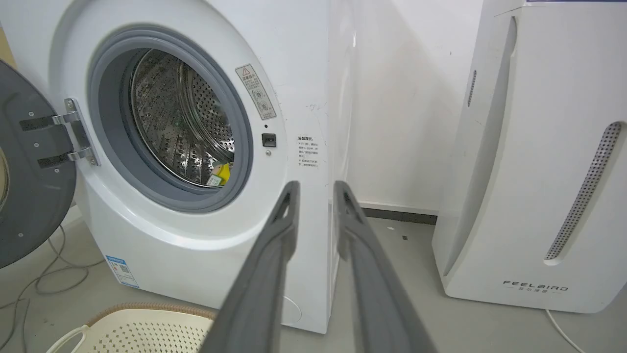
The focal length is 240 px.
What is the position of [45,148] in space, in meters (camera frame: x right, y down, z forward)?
(-0.501, -0.047, 0.431)

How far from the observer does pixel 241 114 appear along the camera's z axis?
0.380 metres

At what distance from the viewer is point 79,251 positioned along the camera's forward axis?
85.6cm

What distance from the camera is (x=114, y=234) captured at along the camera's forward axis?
0.571 m

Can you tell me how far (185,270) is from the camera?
56.7 cm

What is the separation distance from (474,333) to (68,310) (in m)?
1.078

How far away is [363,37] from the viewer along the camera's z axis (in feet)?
2.392

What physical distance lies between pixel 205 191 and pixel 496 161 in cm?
61.6

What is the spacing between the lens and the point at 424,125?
79.0cm

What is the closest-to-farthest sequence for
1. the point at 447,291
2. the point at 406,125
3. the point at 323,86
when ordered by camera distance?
the point at 323,86 < the point at 447,291 < the point at 406,125

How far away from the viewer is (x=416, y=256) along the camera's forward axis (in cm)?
80.5

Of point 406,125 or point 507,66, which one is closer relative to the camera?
point 507,66

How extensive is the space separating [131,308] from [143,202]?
0.219 meters

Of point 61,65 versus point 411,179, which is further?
point 411,179

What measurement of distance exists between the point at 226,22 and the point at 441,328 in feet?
2.529

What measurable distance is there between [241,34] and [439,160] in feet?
2.456

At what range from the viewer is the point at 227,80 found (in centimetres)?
36.6

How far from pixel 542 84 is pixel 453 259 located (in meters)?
0.442

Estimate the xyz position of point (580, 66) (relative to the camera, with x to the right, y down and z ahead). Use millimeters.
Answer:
(421, -168, 354)

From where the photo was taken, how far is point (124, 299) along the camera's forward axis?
26.24 inches

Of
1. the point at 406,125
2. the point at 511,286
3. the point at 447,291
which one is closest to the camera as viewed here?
the point at 511,286

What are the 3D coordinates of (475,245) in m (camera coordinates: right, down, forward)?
(0.372, 0.164, 0.543)

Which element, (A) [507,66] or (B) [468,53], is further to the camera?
(B) [468,53]
